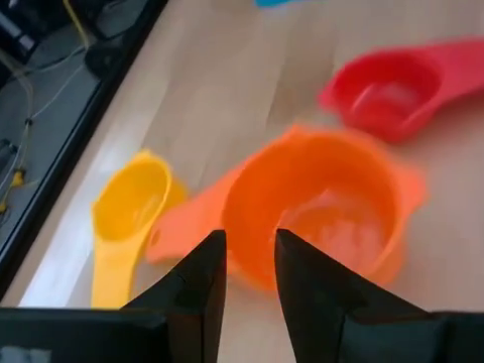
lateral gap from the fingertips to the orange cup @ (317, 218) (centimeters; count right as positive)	4.6
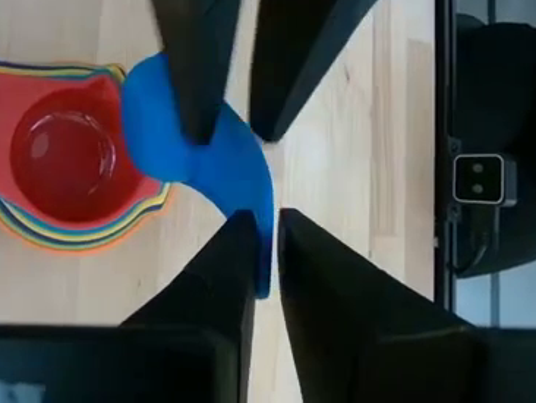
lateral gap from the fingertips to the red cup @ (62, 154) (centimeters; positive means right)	-8.0
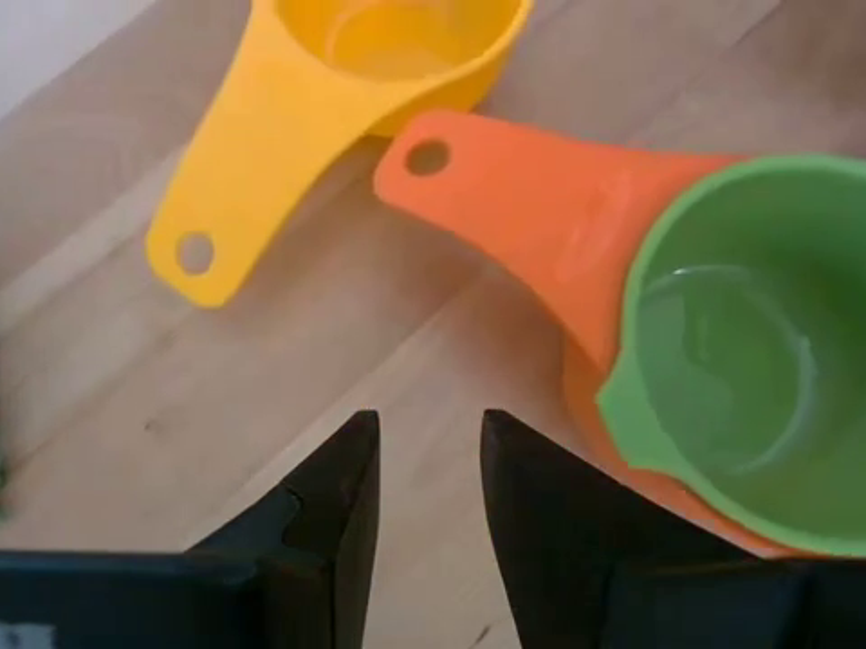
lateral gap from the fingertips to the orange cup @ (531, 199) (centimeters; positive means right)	2.5
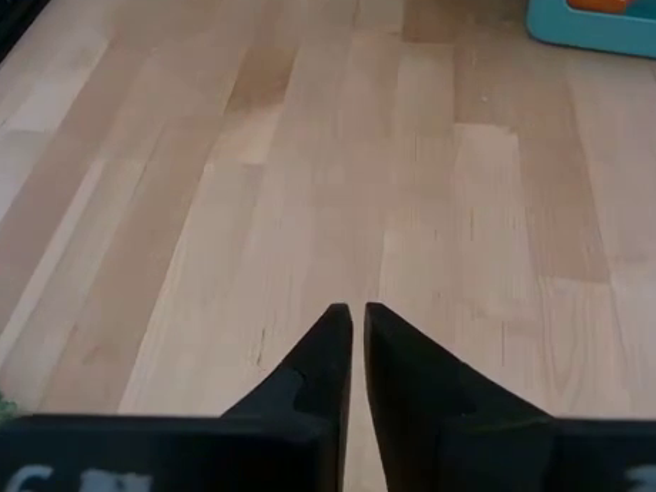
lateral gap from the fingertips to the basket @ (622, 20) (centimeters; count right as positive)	23.0
